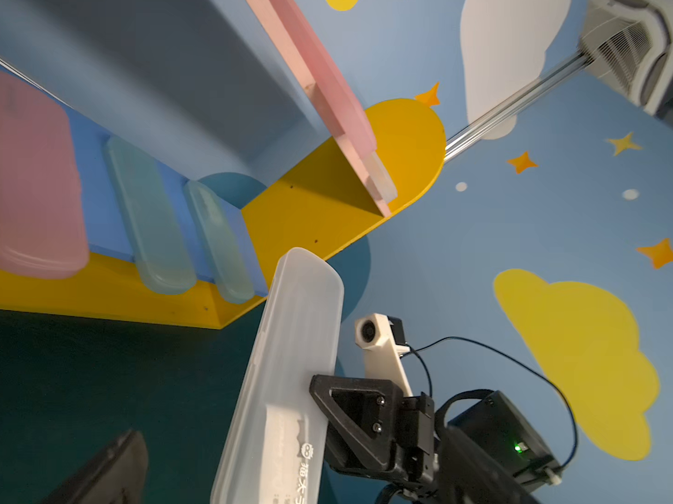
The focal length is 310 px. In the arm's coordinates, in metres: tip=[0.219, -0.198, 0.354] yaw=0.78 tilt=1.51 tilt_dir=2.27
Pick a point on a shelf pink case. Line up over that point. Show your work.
Shelf pink case: at (32, 227)
Going straight down, the gripper lands: below the picture
Gap right in the picture ≈ -0.112 m
Gap up in the picture ≈ 0.174 m
Picture right, in the arm's axes = (cos(yaw), sin(yaw)) = (cos(0.78), sin(0.78)) = (0.711, 0.703)
Picture up, in the arm's axes = (-sin(yaw), cos(yaw)) = (-0.703, 0.711)
Move = gap right × picture right + gap up × picture up = -0.112 × (0.711, 0.703) + 0.174 × (-0.703, 0.711) = (-0.202, 0.045) m
Goal = tip + move = (0.219, -0.198) + (-0.202, 0.045) = (0.017, -0.153) m
Length of the move = √((-0.202)² + 0.045²) = 0.207 m
Lined up before the move (within 0.02 m)? 0.207 ≥ 0.02, so no
